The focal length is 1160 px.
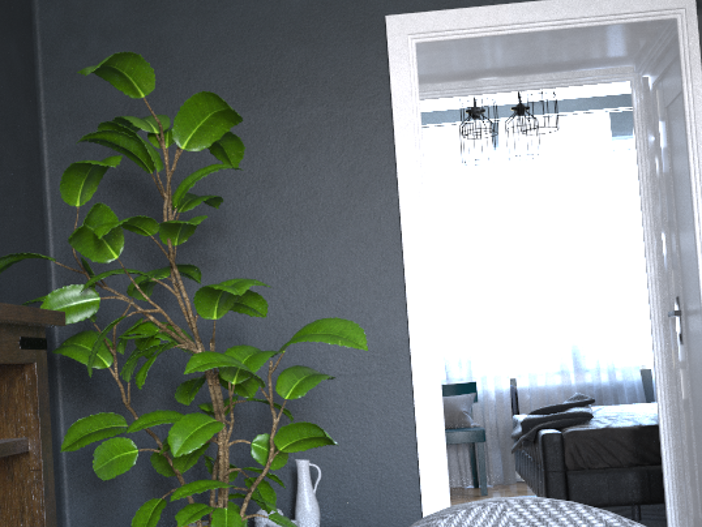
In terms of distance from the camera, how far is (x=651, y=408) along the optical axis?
653cm

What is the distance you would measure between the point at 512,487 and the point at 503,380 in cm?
81

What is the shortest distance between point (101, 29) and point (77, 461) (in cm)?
167

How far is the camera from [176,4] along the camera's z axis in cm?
449

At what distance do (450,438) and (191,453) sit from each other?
4998 millimetres

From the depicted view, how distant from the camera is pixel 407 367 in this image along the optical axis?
4317mm

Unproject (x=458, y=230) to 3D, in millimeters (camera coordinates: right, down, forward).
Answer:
(820, -251, 8873)

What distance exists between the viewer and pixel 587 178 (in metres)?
8.84

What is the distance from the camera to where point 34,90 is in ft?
14.6

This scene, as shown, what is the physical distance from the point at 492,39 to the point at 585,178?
438cm

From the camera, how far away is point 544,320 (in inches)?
345

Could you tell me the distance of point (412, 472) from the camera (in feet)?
14.0

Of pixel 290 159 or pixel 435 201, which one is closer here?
pixel 290 159

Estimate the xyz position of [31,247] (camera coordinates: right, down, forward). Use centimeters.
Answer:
(-118, -6, 426)

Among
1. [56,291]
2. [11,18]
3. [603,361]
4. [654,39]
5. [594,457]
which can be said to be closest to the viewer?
[56,291]

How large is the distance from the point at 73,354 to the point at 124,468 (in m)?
0.43

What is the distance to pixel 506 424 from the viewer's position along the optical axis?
875 cm

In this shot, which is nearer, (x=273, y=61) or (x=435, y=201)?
(x=273, y=61)

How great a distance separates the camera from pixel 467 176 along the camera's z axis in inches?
351

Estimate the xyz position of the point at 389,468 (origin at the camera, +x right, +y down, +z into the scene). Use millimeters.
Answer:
(144, 768, 4293)

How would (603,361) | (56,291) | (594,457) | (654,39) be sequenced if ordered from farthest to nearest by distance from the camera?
(603,361) > (594,457) > (654,39) > (56,291)

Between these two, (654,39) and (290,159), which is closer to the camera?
(290,159)

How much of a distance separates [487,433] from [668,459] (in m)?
3.62
